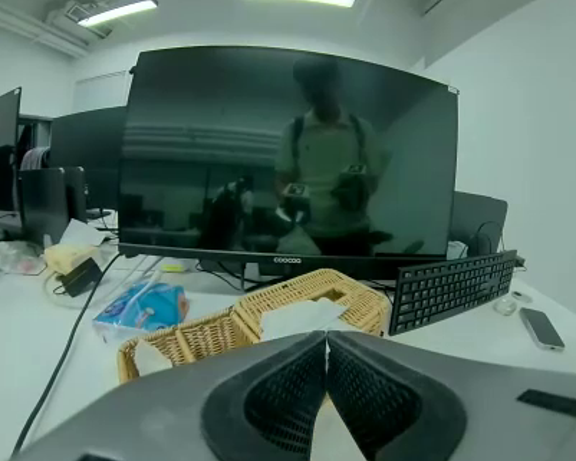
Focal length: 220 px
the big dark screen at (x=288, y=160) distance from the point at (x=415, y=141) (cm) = 22.8
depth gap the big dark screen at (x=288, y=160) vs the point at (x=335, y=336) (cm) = 22.9
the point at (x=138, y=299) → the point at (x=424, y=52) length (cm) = 375.6
